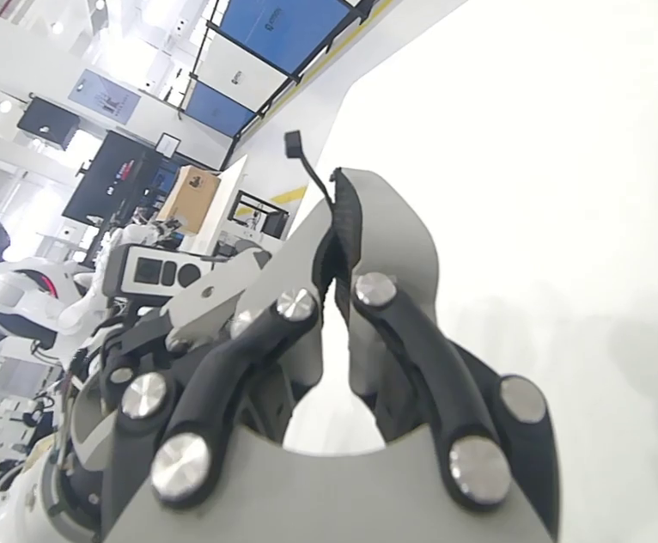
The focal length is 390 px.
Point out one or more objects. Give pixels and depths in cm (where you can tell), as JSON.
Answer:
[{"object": "thin black plastic zip tie", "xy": [307, 167]}, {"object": "white counter", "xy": [648, 112], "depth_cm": 18.9}]

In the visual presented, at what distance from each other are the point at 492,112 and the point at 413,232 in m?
0.27

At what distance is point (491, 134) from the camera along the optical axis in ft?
0.98

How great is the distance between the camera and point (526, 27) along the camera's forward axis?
29.1 cm

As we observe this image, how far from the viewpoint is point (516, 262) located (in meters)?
0.25

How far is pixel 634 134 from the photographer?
19.4 centimetres

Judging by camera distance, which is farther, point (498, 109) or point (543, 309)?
point (498, 109)

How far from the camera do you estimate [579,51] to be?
0.24 m

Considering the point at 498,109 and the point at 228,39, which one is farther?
the point at 228,39

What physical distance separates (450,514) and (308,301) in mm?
46

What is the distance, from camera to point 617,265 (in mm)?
191

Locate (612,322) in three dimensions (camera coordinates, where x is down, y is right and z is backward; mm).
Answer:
(25, 143, -188)

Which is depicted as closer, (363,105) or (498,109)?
(498,109)

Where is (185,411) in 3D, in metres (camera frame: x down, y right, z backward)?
(0.023, -0.024, -0.075)

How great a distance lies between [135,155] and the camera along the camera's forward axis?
11.650ft

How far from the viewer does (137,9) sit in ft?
14.98

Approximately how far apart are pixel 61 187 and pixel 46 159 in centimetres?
34.9

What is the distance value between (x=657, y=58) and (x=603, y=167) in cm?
7.3
